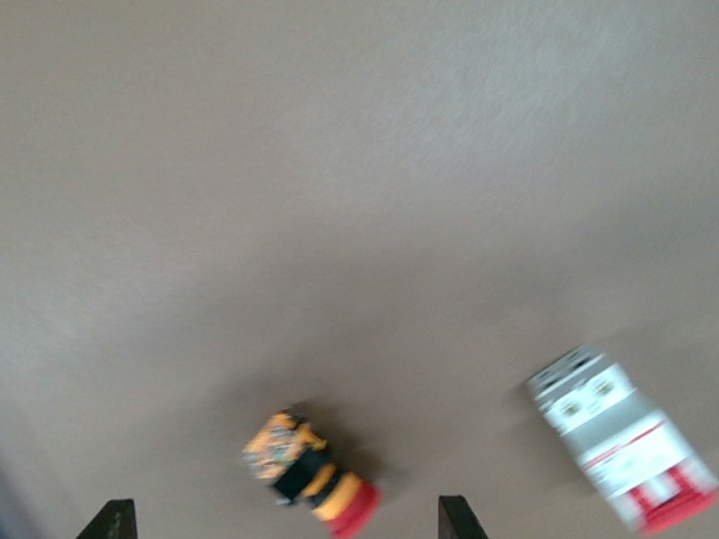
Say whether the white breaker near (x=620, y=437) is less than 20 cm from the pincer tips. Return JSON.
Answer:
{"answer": true}
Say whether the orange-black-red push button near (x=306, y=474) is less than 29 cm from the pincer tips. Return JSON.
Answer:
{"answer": true}
